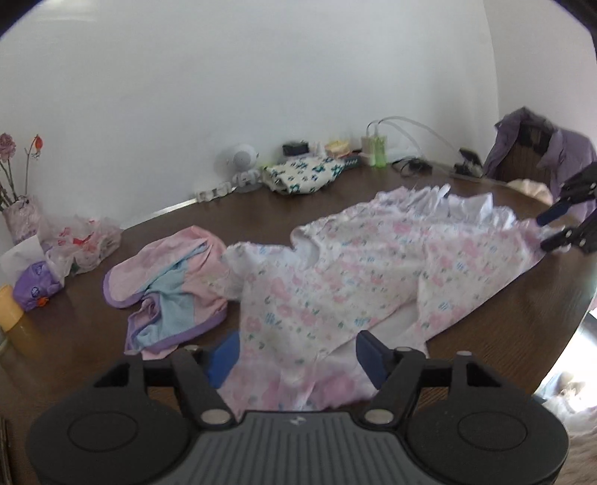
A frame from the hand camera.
[request] I need the actual distance from pixel 193,265 to pixel 435,65, not the on-screen one.
Options: 62.9 inches | 129.4 inches | 90.2 inches | 43.8 inches
[reply] 43.8 inches
[request] So how far away from us is pixel 432,73 in this picture?
Options: 30.5 inches | 43.0 inches
[reply] 30.5 inches
[request] Which is the more distant of pixel 306,413 and pixel 447,212?
Options: pixel 447,212 | pixel 306,413
[reply] pixel 447,212
[request] Compared with pixel 137,379, is pixel 435,65 farther from the camera?
Options: Yes | No
[reply] Yes
[request] For pixel 193,265 and pixel 143,67, whose distance to the camera is larger?
Options: pixel 143,67 | pixel 193,265
[reply] pixel 143,67
[request] Taking depth into account, what's the distance between pixel 447,212 and pixel 432,73?
Options: 31.3 inches | 14.9 inches
[reply] 31.3 inches
